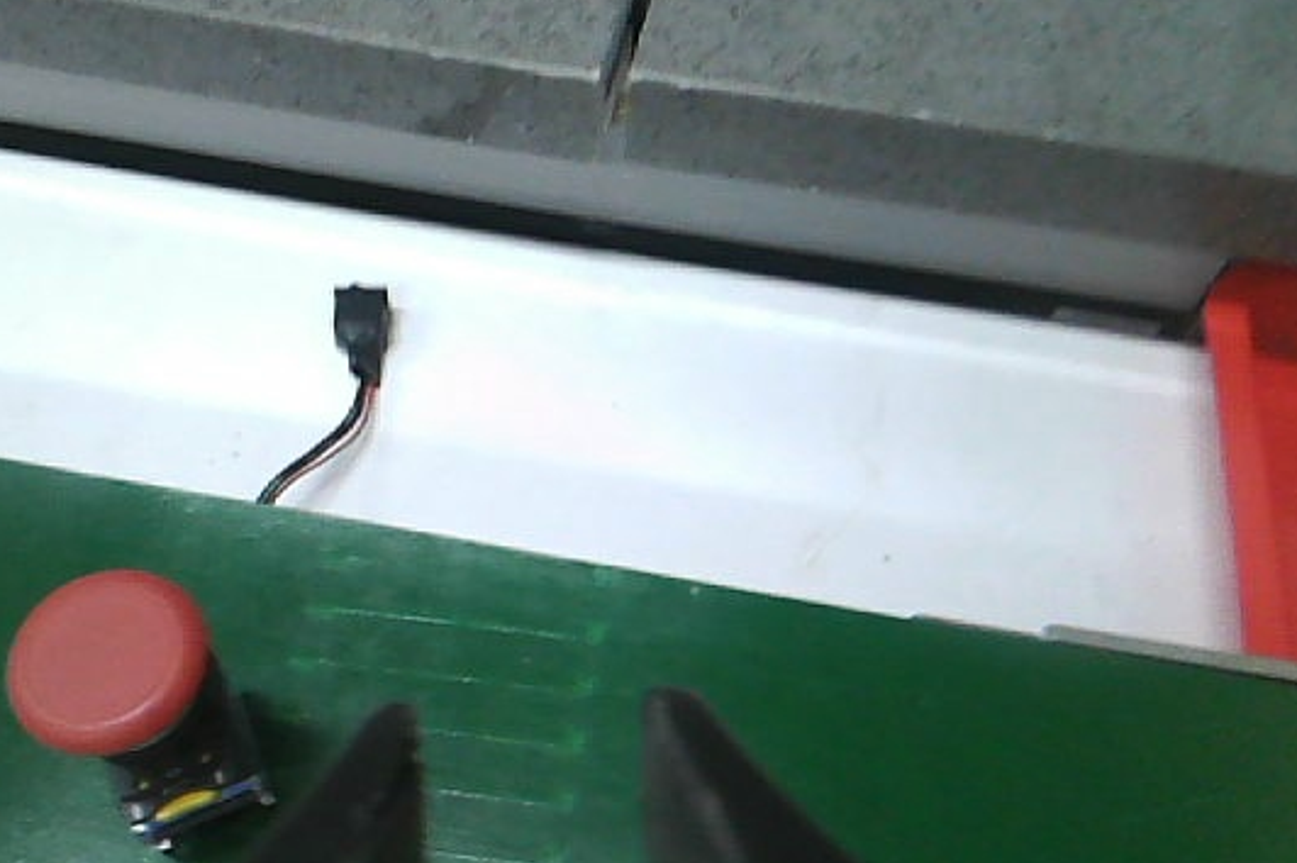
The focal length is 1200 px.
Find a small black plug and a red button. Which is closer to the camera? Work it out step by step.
Small black plug: pixel (364, 318), depth ≈ 43.8 cm
Red button: pixel (108, 659), depth ≈ 23.7 cm
Depths: 23.7 < 43.8
Closer: red button
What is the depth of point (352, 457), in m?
0.42
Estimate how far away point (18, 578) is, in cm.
32.3
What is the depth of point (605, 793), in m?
0.29
